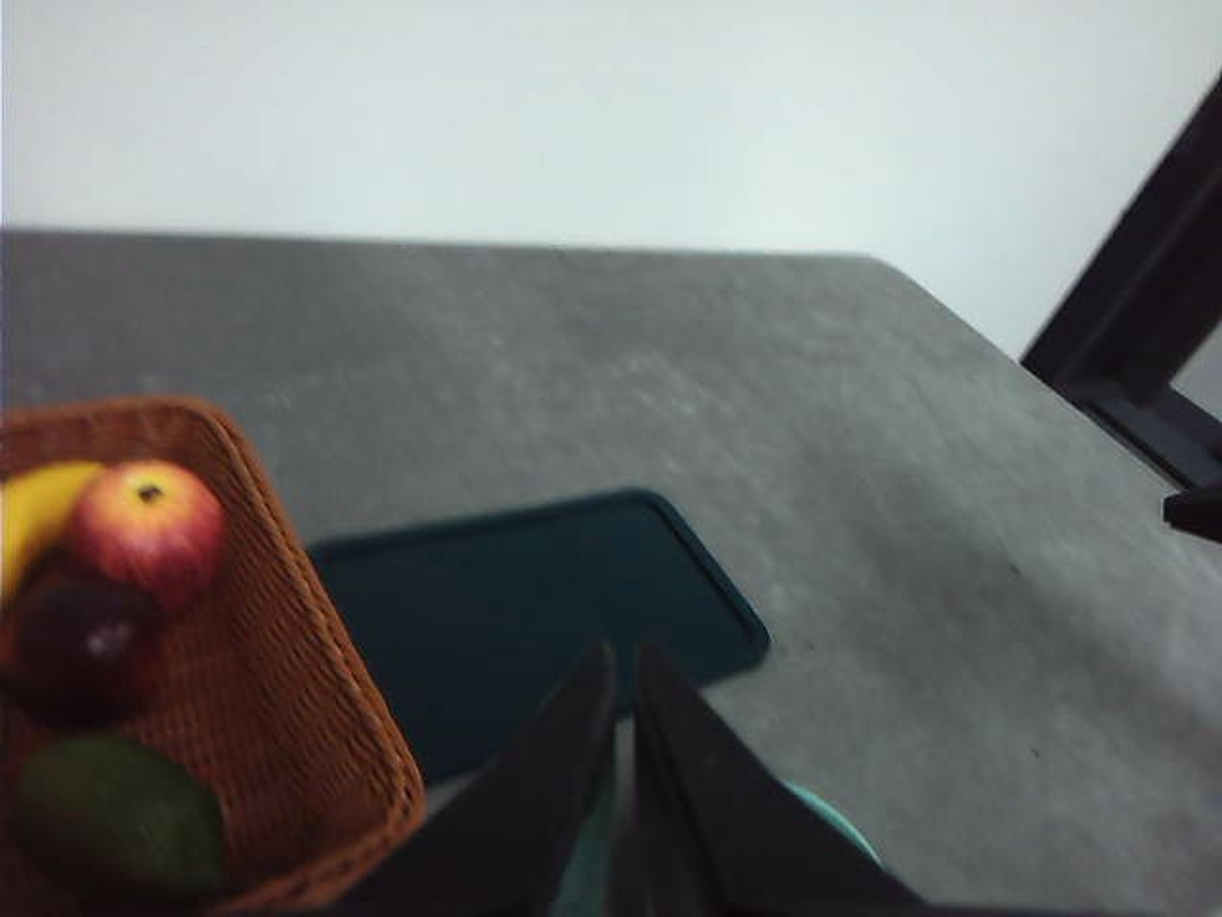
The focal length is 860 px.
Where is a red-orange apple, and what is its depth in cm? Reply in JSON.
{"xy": [146, 533], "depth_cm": 39.5}
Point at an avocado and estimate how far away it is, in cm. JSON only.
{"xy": [121, 820], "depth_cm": 32.4}
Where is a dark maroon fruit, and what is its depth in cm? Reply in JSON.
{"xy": [83, 648], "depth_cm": 35.6}
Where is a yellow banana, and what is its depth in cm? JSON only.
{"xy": [39, 512], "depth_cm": 41.3}
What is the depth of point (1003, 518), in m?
0.802
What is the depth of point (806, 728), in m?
0.532
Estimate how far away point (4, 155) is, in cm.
62.2
